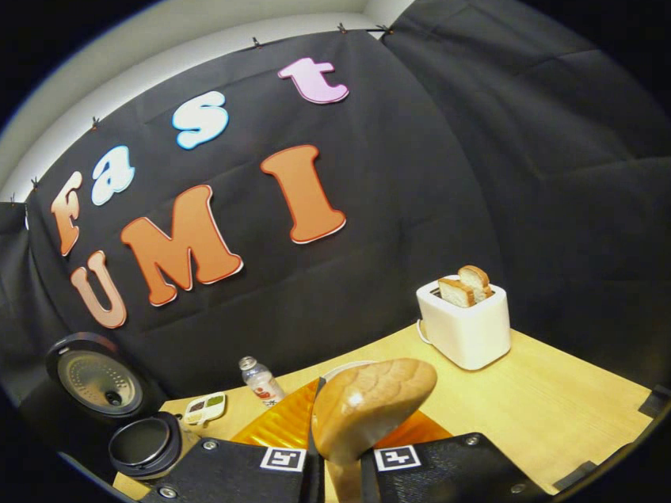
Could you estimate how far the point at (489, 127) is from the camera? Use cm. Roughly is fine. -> Approximately 57 cm.
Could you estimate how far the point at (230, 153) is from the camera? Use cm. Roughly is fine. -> Approximately 64 cm.
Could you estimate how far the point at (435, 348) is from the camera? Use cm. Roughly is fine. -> Approximately 54 cm.
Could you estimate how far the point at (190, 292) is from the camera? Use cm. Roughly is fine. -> Approximately 66 cm.
